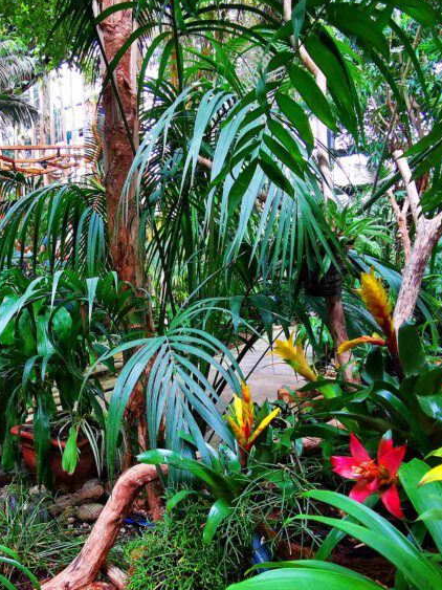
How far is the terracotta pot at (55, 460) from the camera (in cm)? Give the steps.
Opposite edges: (20, 451), (96, 466)
Real size ≈ 30.6 cm
Size in pixels = √((96 - 20)² + (466 - 451)²) = 77 px
Focal length ≈ 500 px
Depth = focal length × real size / size in pixels = 500 × 30.6 / 77 = 198.7 cm
